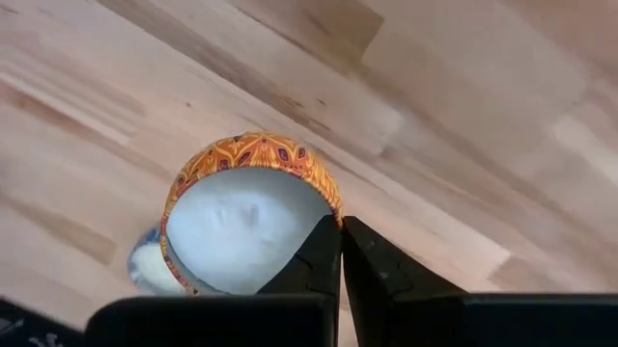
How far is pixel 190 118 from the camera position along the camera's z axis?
22.8 cm

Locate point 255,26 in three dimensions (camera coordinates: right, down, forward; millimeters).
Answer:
(-38, -96, 201)

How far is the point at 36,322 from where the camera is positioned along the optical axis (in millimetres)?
320

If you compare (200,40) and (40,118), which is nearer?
(200,40)

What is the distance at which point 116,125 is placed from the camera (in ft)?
0.77

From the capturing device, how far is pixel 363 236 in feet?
0.28

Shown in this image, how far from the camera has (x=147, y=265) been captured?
0.24m

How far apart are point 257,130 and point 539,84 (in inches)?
7.67

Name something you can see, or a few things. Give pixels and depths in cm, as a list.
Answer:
- orange patterned candle cup [246,226]: 10.7 cm

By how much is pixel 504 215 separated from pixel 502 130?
0.07 m

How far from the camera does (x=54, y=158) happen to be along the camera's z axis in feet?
0.81

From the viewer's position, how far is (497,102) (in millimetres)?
211

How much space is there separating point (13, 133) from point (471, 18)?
342 mm

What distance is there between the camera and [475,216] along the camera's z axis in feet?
0.81

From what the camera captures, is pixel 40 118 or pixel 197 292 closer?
pixel 197 292

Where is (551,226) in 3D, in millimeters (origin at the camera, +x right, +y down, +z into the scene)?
(190, 42, 247)

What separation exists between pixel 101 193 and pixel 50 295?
0.14 m

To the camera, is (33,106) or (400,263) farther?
(33,106)
